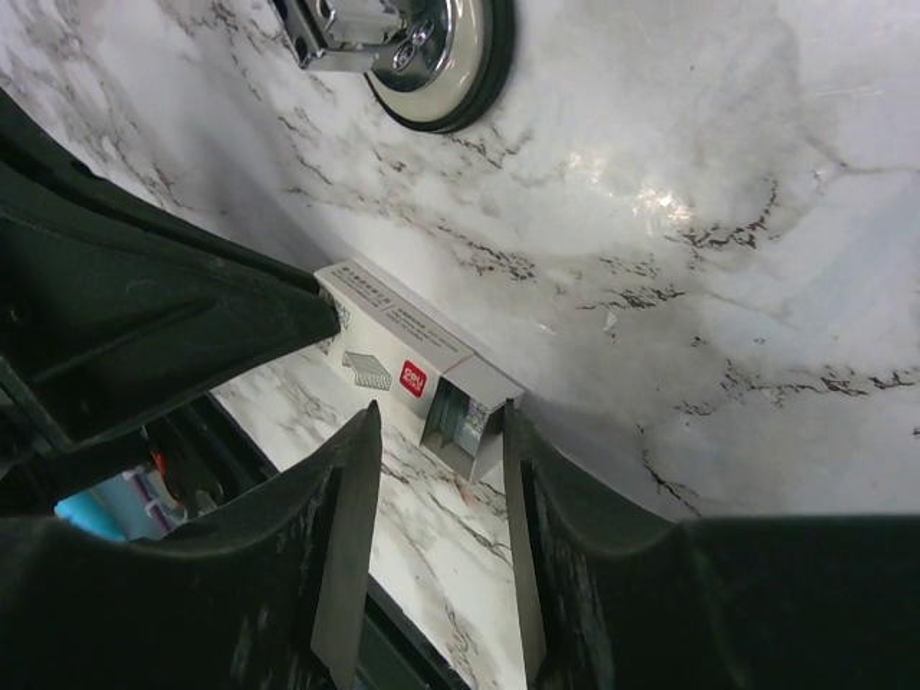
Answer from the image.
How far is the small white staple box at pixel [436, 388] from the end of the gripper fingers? Around 1 cm
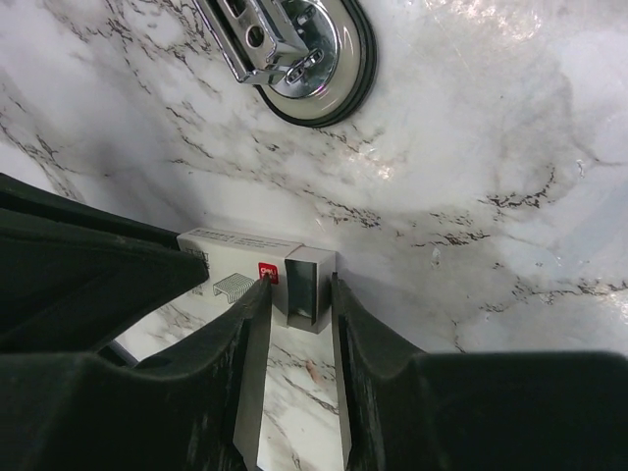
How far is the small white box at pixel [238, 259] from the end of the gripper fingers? Around 3 cm
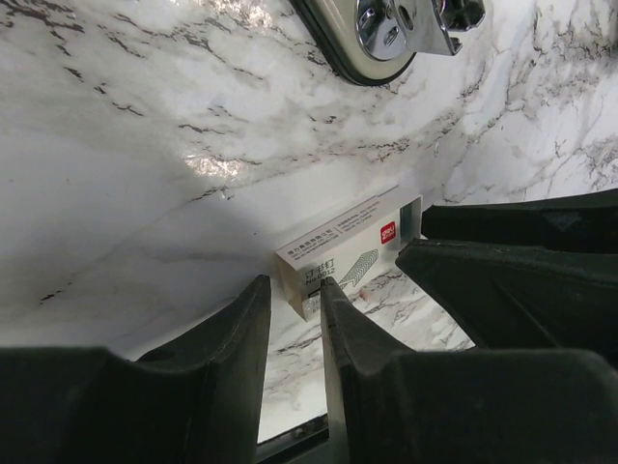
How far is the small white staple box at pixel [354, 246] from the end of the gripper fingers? Around 3 cm
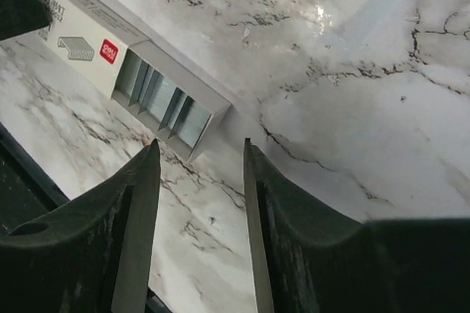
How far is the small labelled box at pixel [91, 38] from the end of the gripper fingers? Around 7 cm
